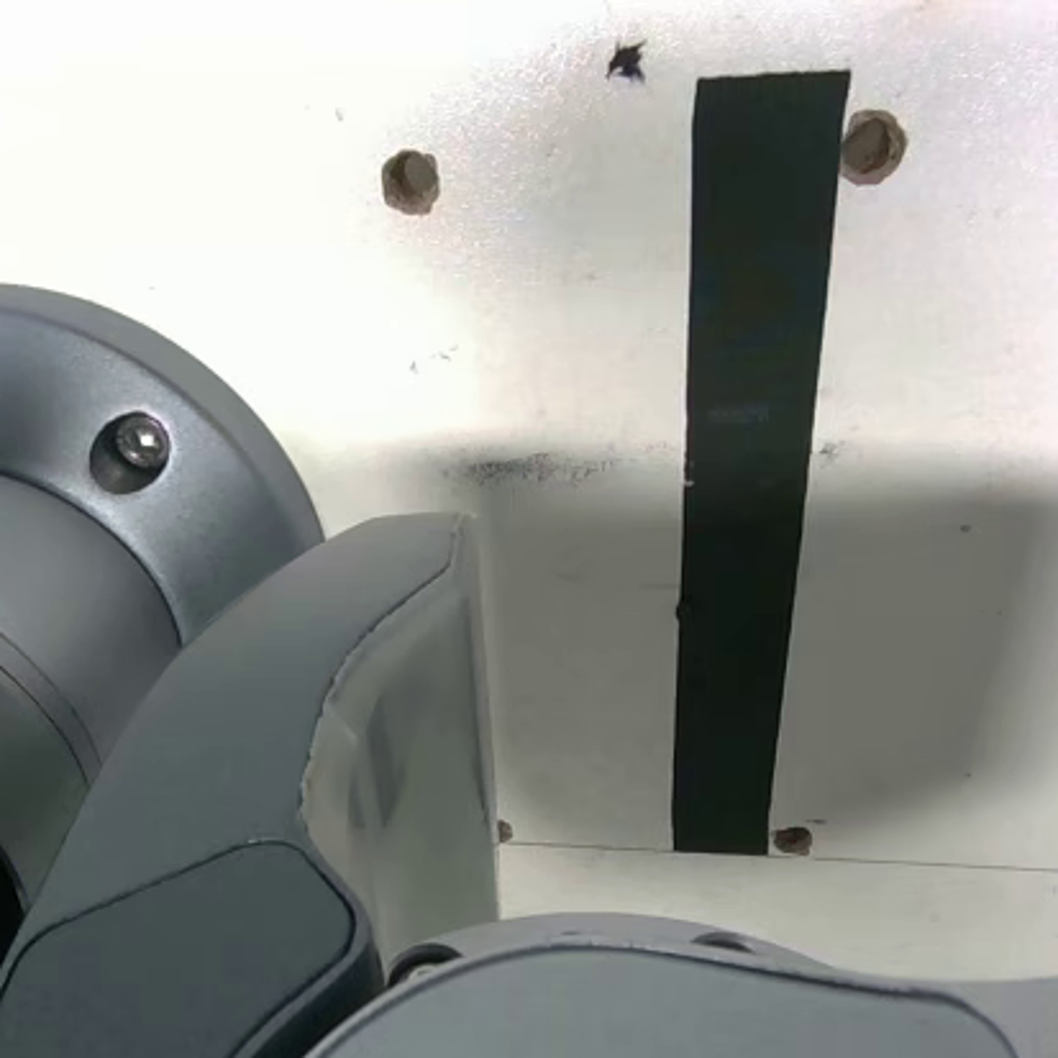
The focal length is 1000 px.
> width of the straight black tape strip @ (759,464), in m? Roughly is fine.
~0.02 m
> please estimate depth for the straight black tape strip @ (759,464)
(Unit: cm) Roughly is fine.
~16 cm
